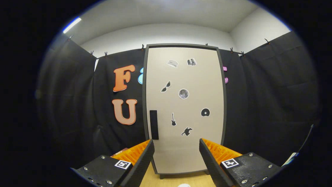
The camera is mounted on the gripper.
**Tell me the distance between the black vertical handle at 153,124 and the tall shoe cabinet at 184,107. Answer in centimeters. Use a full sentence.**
Going straight from the black vertical handle at 153,124 to the tall shoe cabinet at 184,107 covers 15.2 centimeters.

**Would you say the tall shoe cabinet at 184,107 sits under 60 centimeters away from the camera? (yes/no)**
yes

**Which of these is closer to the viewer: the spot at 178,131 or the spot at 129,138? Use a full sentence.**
Looking at the spot at 178,131 and the spot at 129,138, the camera sits closer to the spot at 178,131.

